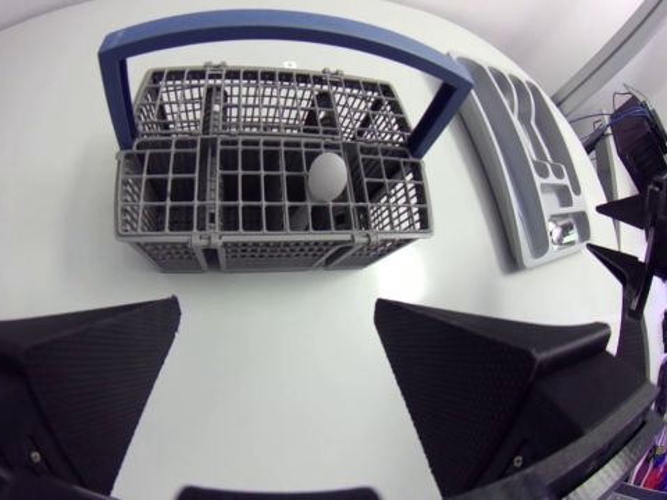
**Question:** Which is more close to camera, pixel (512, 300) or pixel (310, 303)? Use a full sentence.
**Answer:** Of pixel (512, 300) and pixel (310, 303), the one in front from the camera's view is pixel (310, 303).

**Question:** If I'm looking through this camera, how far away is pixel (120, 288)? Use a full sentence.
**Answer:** The distance between the camera and pixel (120, 288) comes out to 24.8 cm.

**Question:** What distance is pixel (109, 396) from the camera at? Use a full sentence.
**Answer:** Seen from the camera, pixel (109, 396) lies at a depth of 5.6 cm.

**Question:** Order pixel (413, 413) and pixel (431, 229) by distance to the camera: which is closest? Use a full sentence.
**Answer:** From the camera's viewpoint, the closer of pixel (413, 413) and pixel (431, 229) is pixel (413, 413).

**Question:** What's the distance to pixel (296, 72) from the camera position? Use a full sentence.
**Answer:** Pixel (296, 72) lies at roughly 22.8 cm from the camera.

